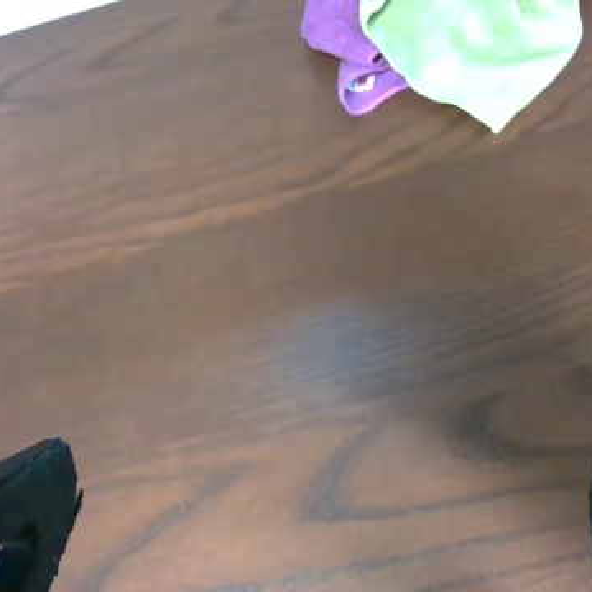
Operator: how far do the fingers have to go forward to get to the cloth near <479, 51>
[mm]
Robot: 390mm more.
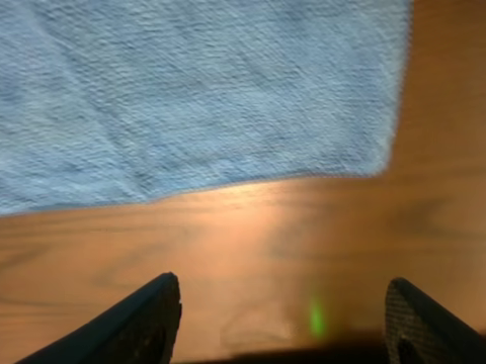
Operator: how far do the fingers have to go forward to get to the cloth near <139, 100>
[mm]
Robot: 87mm more.
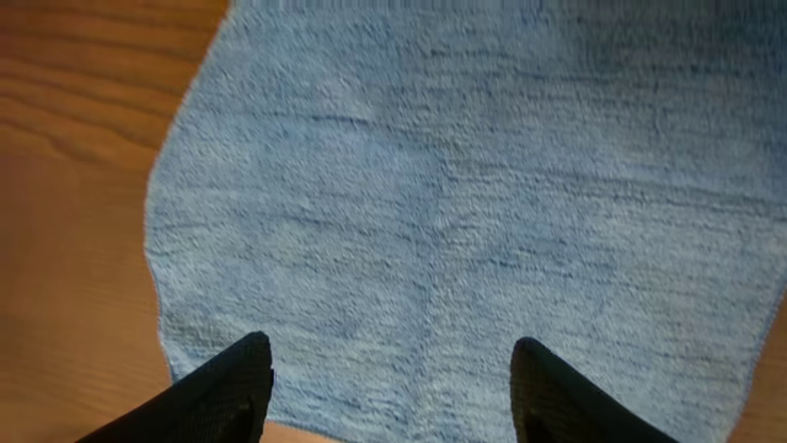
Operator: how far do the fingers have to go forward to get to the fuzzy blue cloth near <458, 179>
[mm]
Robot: 97mm more.
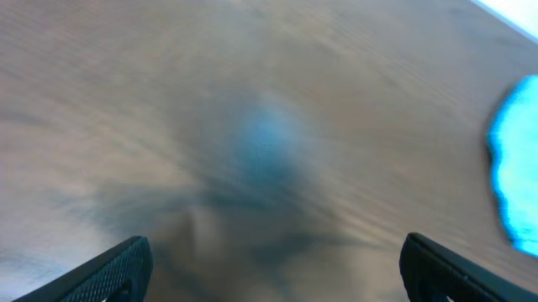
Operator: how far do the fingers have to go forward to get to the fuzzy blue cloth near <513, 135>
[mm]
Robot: 259mm more.
